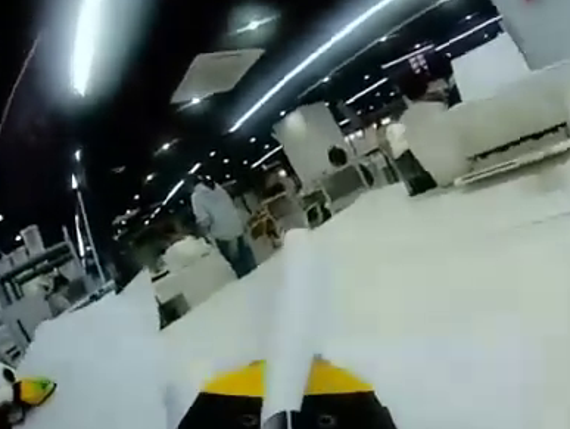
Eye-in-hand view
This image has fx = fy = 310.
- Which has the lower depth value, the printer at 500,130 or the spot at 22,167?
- The printer at 500,130.
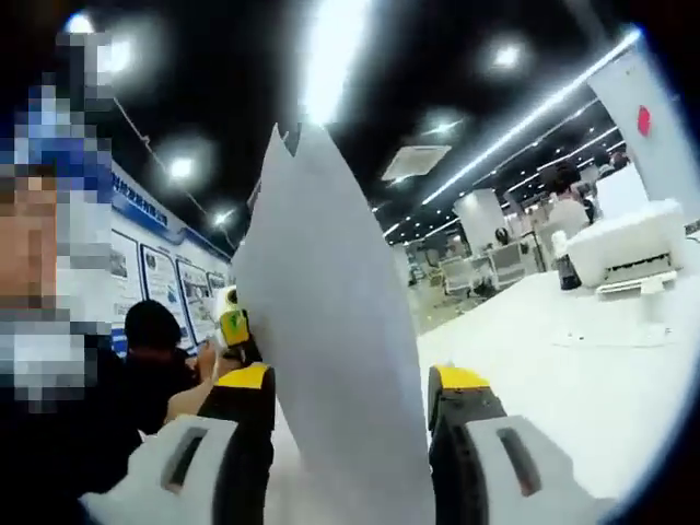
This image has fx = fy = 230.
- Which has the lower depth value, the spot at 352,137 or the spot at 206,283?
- The spot at 352,137.
